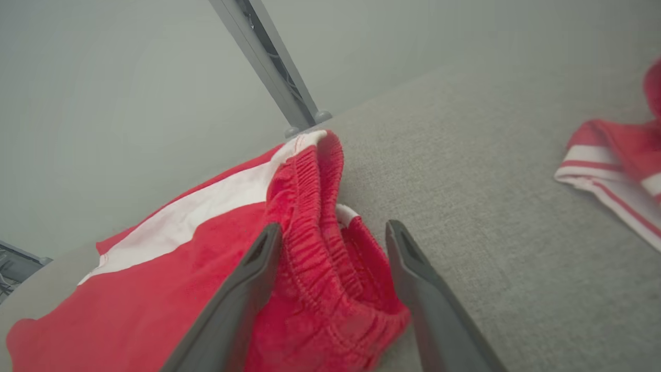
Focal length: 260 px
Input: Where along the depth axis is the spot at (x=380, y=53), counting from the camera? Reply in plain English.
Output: 475 millimeters, roughly.
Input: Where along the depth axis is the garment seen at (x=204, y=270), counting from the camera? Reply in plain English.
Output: 167 millimeters, roughly.
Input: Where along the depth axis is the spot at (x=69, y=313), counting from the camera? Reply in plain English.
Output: 190 millimeters, roughly.
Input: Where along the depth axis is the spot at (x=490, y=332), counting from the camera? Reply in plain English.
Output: 99 millimeters, roughly.
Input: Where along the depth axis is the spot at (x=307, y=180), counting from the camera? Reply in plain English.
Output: 128 millimeters, roughly.
